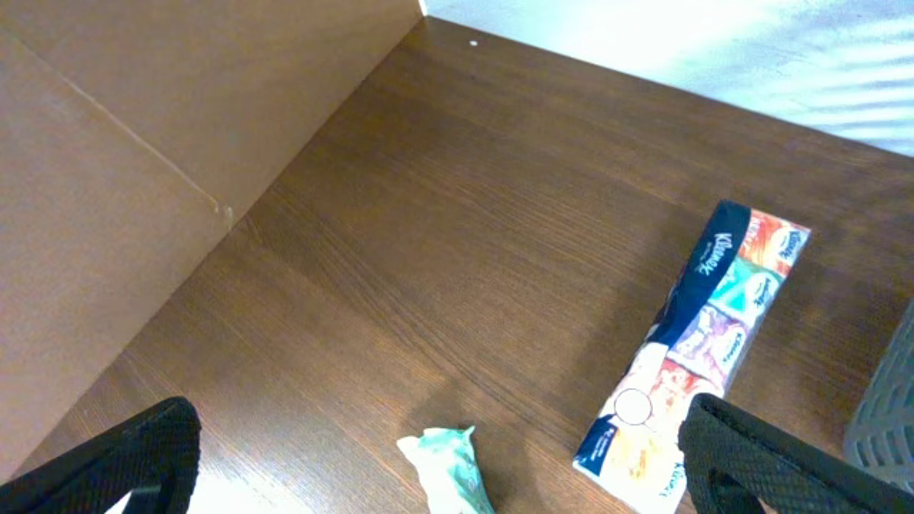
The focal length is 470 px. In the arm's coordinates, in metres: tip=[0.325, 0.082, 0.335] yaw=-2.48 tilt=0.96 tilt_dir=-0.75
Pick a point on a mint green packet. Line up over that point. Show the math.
Mint green packet: pixel (439, 454)
Where the gripper would land: (541, 482)
Error right in the picture ≈ -0.078 m
Error up in the picture ≈ 0.018 m
Picture right, in the arm's axes = (cos(yaw), sin(yaw)) = (cos(-2.48), sin(-2.48)) = (-0.789, -0.614)
Picture up, in the arm's axes = (-sin(yaw), cos(yaw)) = (0.614, -0.789)
Move = error right × picture right + error up × picture up = -0.078 × (-0.789, -0.614) + 0.018 × (0.614, -0.789) = (0.073, 0.034) m
New position = tip + move = (0.325, 0.082) + (0.073, 0.034) = (0.398, 0.116) m
Length of the move = √(0.073² + 0.034²) = 0.081 m
Lined up already (within 0.02 m)? 0.081 ≥ 0.02, so no
